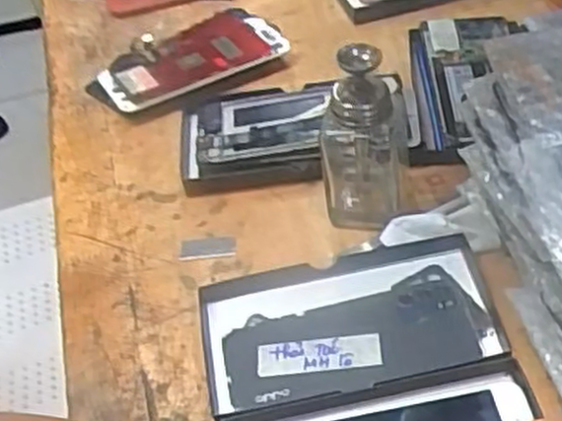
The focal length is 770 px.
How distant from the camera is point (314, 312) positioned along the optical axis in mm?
494

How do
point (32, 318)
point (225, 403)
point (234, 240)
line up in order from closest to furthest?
point (225, 403)
point (234, 240)
point (32, 318)

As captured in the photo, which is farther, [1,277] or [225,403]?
[1,277]

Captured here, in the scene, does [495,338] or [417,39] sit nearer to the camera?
[495,338]

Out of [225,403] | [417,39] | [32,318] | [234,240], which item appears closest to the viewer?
[225,403]

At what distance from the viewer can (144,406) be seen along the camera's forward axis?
46.2cm

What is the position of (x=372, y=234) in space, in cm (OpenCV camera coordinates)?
(6.4, 1.7, 54.5)

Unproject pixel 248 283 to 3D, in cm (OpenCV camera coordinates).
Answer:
(-2.0, 4.8, 51.0)

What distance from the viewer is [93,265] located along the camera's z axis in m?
0.550

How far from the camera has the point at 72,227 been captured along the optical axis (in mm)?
580

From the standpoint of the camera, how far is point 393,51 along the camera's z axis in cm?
70.3

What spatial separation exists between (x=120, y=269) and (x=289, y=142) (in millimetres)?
153

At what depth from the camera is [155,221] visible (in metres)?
0.578

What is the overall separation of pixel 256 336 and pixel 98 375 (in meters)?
0.098

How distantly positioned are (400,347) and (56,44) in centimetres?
45.8

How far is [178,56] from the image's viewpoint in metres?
0.695

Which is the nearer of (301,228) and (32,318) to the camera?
(301,228)

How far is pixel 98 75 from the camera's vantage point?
0.698 metres

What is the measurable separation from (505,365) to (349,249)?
144 mm

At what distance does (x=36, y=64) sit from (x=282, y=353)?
58.19 inches

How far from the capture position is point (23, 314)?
0.916 m

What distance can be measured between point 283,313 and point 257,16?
0.357 metres

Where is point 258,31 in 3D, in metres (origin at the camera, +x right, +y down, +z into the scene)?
(-0.016, -0.156, 0.721)
